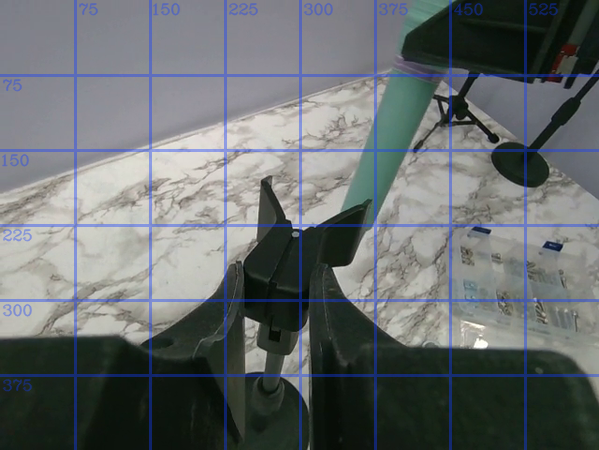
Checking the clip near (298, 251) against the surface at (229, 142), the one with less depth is the clip near (298, 251).
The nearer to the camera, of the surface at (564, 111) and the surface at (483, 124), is the surface at (564, 111).
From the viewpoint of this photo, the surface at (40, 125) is 0.47 m away.
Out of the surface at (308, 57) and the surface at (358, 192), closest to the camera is the surface at (358, 192).
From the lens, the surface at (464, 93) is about 0.67 m away.
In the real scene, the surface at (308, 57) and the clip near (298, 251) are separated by 0.62 m, point to point.
